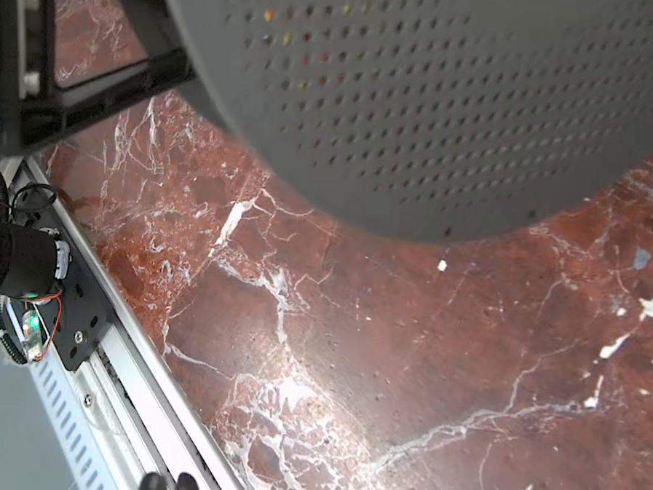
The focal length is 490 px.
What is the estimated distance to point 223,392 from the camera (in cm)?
34.4

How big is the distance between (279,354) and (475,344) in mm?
111

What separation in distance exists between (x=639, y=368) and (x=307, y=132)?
213 mm

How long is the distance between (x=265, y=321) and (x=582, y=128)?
0.721 ft

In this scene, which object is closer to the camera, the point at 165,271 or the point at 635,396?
the point at 635,396

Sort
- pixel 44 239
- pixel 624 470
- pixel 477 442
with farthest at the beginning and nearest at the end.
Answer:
pixel 44 239 > pixel 477 442 > pixel 624 470

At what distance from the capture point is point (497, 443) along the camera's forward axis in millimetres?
283

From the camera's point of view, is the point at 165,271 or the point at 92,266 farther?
the point at 92,266

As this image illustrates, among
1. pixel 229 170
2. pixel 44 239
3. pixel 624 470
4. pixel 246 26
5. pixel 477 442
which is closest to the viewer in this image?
pixel 246 26

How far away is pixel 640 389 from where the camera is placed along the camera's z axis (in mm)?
268

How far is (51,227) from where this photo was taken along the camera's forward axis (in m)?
0.437

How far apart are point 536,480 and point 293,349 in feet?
0.426

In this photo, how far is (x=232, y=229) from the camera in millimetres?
362

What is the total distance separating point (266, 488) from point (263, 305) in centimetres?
10.6

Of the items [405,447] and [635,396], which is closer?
[635,396]

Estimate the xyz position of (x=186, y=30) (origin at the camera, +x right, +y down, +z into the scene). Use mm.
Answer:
(-27, -40, 92)

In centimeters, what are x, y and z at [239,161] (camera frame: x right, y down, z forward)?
(-6.5, -5.9, 37.0)

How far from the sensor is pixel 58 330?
0.409 metres

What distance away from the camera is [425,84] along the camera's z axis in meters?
0.130

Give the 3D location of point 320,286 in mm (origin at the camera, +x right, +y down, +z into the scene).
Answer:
(-7, 25, 329)

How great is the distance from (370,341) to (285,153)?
0.212 metres

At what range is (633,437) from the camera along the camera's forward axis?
0.266m

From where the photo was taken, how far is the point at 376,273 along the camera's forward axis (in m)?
0.317
